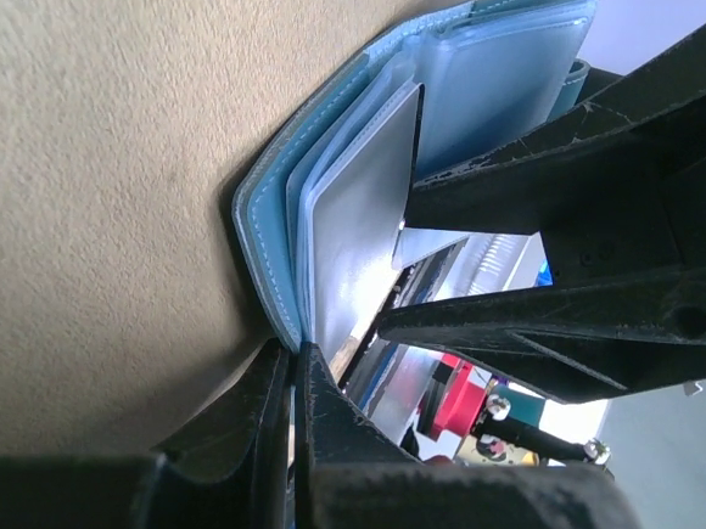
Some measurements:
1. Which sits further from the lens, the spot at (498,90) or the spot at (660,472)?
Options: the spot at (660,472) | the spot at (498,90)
the spot at (660,472)
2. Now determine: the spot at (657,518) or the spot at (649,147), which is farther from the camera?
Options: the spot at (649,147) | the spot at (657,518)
the spot at (657,518)
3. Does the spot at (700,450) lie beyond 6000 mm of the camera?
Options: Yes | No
No
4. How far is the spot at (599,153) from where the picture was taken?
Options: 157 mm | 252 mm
157 mm
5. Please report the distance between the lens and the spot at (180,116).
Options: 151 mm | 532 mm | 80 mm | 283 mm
80 mm
